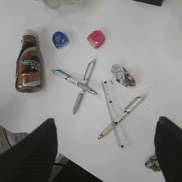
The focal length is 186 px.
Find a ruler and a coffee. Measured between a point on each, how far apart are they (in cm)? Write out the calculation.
Ruler: at (115, 112), depth ≈ 42.8 cm
Coffee: at (28, 65), depth ≈ 46.0 cm
Gap across the image ≈ 23.9 cm
Depth gap = 46.0 - 42.8 = 3.2 cm
Total distance = sqrt(gap across the image^2 + depth gap^2) = sqrt(23.9^2 + 3.2^2) = 24.1 cm
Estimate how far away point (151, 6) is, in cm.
45.2
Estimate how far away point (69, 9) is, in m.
0.51
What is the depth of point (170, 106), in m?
0.40
